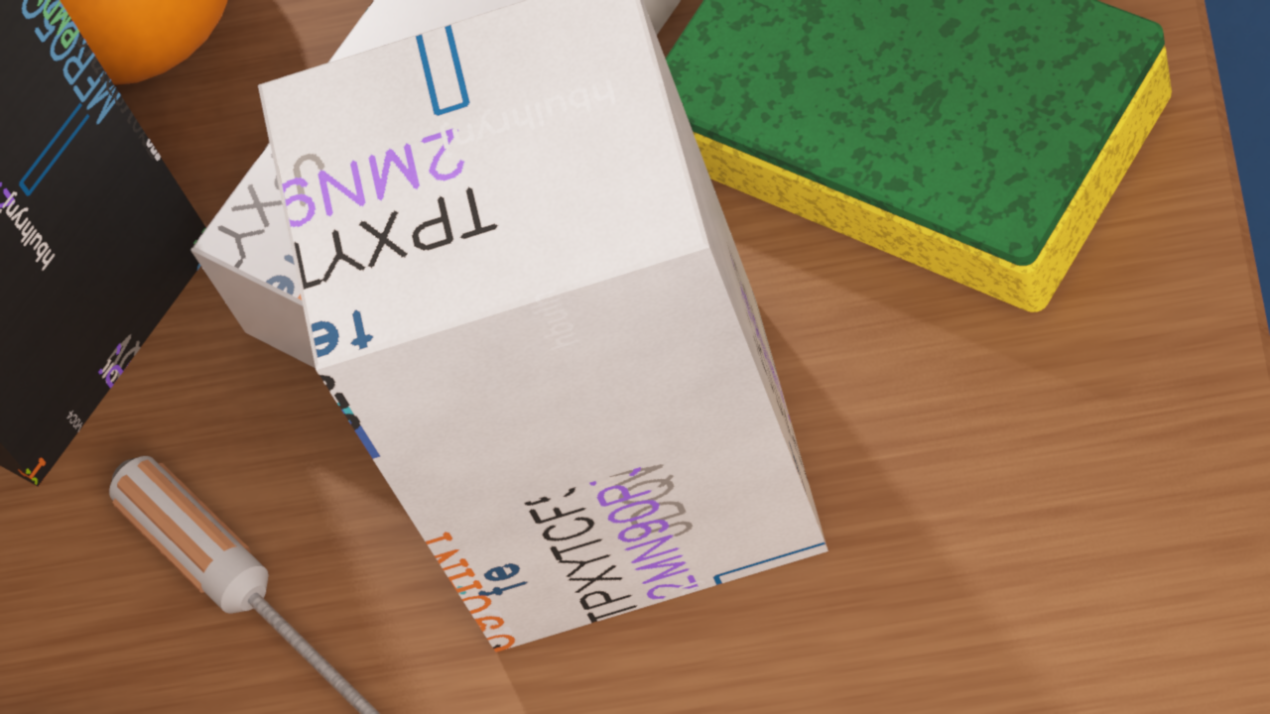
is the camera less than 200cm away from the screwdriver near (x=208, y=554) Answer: Yes
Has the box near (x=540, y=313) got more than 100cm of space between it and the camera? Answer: No
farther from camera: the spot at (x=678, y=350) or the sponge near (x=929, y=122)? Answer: sponge near (x=929, y=122)
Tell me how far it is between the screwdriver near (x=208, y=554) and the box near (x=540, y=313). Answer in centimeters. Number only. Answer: 15.2
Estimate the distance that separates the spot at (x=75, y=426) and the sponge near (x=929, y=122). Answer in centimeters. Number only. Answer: 20.4
